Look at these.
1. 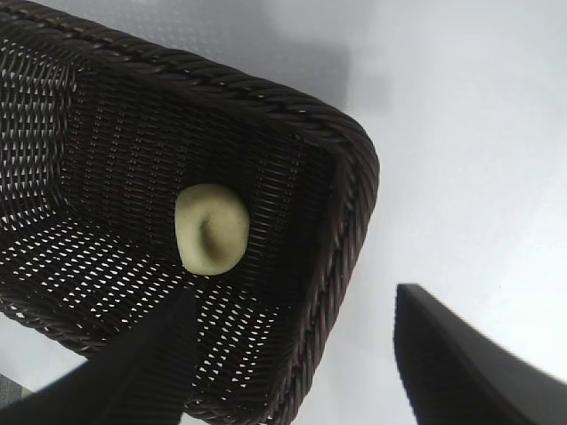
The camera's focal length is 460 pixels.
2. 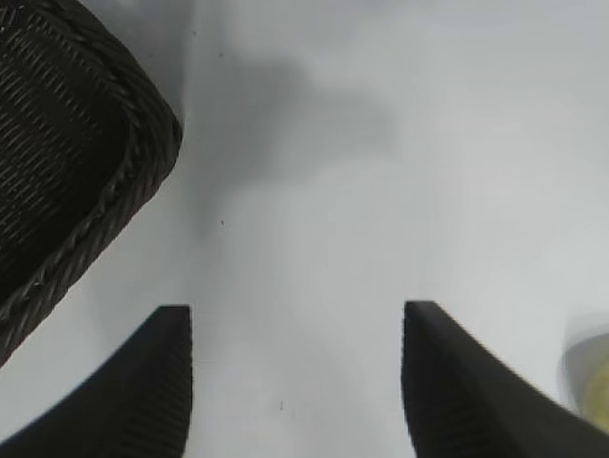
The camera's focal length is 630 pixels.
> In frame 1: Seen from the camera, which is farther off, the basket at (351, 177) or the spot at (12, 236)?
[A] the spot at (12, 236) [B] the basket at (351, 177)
A
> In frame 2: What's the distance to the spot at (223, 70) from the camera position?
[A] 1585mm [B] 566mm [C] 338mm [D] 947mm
C
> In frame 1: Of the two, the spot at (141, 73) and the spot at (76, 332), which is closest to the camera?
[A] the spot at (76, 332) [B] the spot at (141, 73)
B
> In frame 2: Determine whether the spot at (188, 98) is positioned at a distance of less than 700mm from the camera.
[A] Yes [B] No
A
